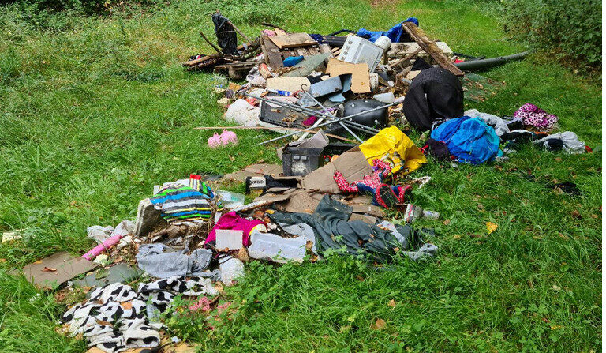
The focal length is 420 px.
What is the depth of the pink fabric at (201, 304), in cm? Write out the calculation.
Edge pixels: (188, 306), (210, 306)
Physical size ≈ 16.2 cm
Size in pixels = 210 - 188 = 22 px
Depth = focal length * physical size / size in pixels = 420 * 16.2 / 22 = 309.3 cm
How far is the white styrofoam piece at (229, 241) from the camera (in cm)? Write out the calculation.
Edge pixels: (215, 240), (242, 240)
Physical size ≈ 24.4 cm
Size in pixels = 242 - 215 = 27 px
Depth = focal length * physical size / size in pixels = 420 * 24.4 / 27 = 379.6 cm
